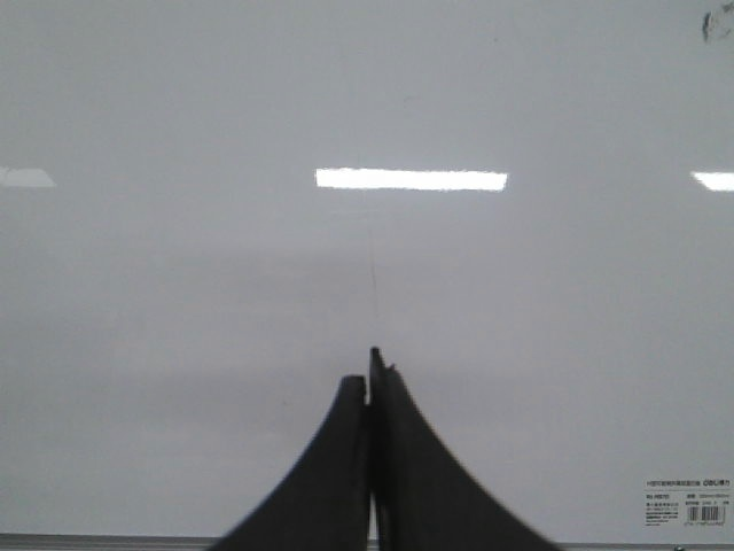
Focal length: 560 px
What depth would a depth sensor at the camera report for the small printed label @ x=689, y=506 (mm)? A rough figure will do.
331 mm
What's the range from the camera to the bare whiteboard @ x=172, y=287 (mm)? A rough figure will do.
320 mm
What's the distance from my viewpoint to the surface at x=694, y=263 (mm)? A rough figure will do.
317 mm
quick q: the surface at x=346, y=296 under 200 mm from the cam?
No
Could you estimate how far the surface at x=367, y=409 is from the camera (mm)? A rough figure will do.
97 mm
